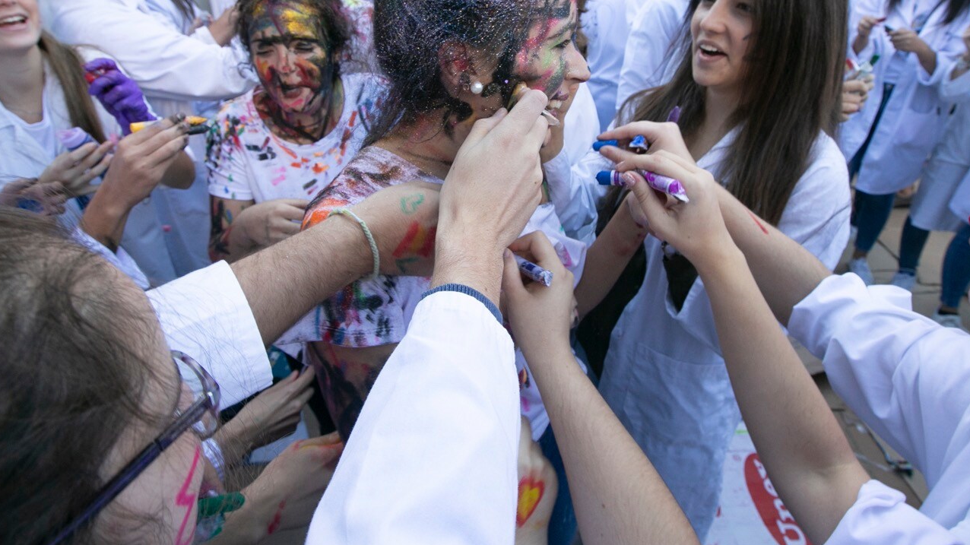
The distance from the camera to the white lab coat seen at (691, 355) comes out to thirty-five inches.
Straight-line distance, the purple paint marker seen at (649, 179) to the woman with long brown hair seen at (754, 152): eleven inches.
